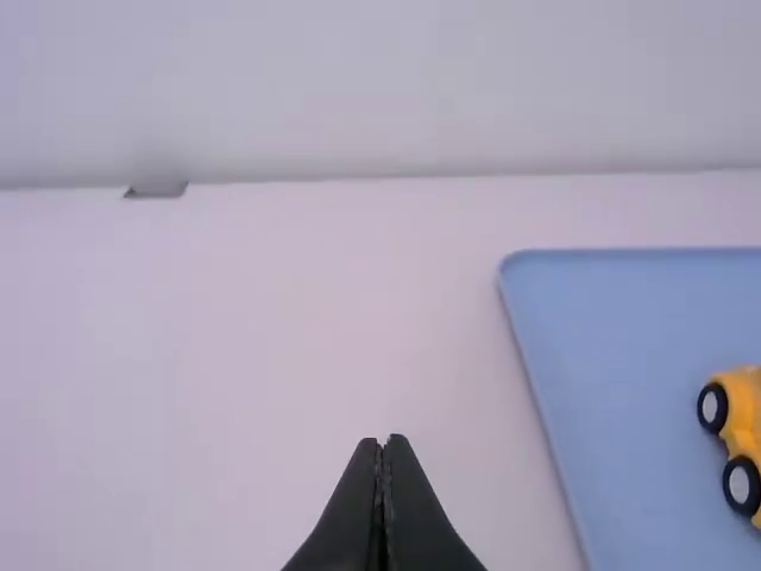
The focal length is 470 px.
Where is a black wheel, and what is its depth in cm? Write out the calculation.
Location: (741, 482)
Opposite edges: (741, 456), (741, 514)
Apparent size = 514 − 456 = 58 px
Real size ≈ 2.8 cm
Depth = focal length × real size ÷ apparent size = 470 × 2.8 ÷ 58 = 22.7 cm
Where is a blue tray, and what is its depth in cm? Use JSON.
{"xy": [624, 332], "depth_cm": 33.8}
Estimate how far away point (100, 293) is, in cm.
38.1
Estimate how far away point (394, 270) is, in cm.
40.0
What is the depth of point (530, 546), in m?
0.230
